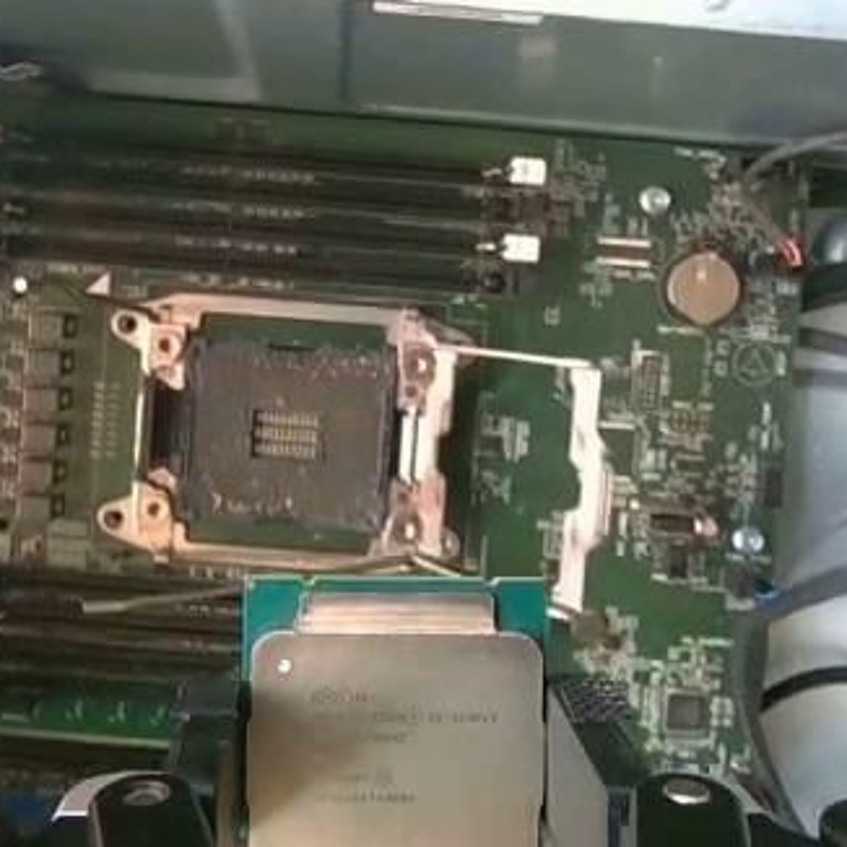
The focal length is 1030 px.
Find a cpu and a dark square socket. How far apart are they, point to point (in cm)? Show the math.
Cpu: pixel (388, 759), depth ≈ 14.5 cm
Dark square socket: pixel (279, 437), depth ≈ 29.4 cm
Offset in the image plane ≈ 3.7 cm
Depth offset = 29.4 - 14.5 = 14.9 cm
Total distance = √(offset in the image plane² + depth offset²) = √(3.7² + 14.9²) = 15.4 cm
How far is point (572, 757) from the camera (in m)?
0.13
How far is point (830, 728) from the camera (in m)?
0.31
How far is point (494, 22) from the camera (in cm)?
19.2
